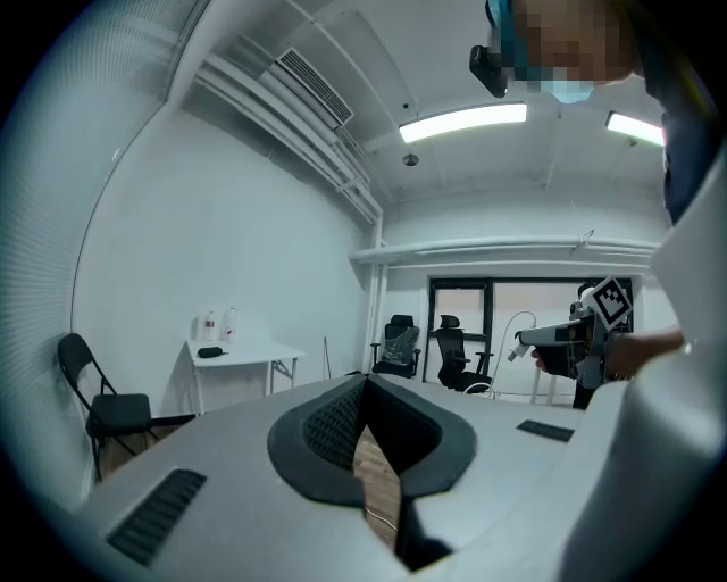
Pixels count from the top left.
Give me the range from the camera to the point at (329, 248). Use feet. Round it. Return JSON. -> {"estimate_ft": 8}
Tell me how far into the scene the point at (383, 238) sits, measured from the camera. Use feet. Round it. Return JSON. -> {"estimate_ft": 10}
Along the viewing direction, how far away is the point at (382, 358) (feet)? Round it. Return JSON. -> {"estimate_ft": 8}
Give me the range from the camera to the point at (302, 297). Use feet. Round it. Return JSON. -> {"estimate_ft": 7}
Please report the distance between the lens and the point at (437, 156). Use feet. Round it. Return JSON. -> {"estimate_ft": 7}
Would the point at (324, 318) be more than 5 ft from the camera in this shot? Return JSON. -> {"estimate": true}
